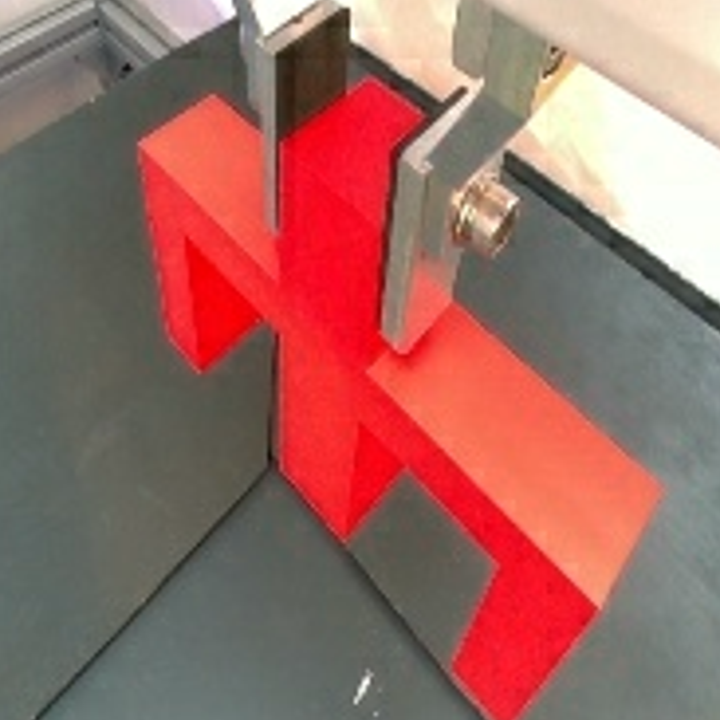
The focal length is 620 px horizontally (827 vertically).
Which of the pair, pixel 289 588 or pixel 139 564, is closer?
pixel 139 564

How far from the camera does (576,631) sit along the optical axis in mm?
143

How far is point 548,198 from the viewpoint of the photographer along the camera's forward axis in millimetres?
355

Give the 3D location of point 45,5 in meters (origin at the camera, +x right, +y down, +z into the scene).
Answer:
(-0.379, -0.320, 0.717)

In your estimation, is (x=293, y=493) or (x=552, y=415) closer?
(x=552, y=415)

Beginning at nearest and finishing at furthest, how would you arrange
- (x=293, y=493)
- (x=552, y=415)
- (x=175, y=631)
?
(x=552, y=415) → (x=175, y=631) → (x=293, y=493)

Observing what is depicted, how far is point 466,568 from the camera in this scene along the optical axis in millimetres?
361

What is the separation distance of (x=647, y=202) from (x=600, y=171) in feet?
0.110

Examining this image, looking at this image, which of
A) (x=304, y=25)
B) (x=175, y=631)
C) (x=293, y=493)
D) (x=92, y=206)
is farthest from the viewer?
(x=293, y=493)

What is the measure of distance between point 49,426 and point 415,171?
28.6cm

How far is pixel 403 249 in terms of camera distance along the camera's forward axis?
0.127 m

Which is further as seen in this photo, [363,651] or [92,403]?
[363,651]

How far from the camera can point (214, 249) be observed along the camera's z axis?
0.191 metres

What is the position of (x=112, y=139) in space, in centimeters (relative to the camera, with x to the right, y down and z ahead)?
(-14.4, -9.6, 35.0)

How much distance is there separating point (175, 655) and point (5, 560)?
0.343ft

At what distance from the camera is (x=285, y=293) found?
17.2cm

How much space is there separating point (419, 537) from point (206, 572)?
0.136 metres

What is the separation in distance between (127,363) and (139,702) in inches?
5.85

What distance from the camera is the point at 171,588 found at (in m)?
0.379

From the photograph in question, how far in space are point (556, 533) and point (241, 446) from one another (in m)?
0.291

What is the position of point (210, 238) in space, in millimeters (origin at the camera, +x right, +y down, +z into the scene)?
(-46, -28, 189)

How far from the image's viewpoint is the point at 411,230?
4.86 inches

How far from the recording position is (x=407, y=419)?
15.6 cm
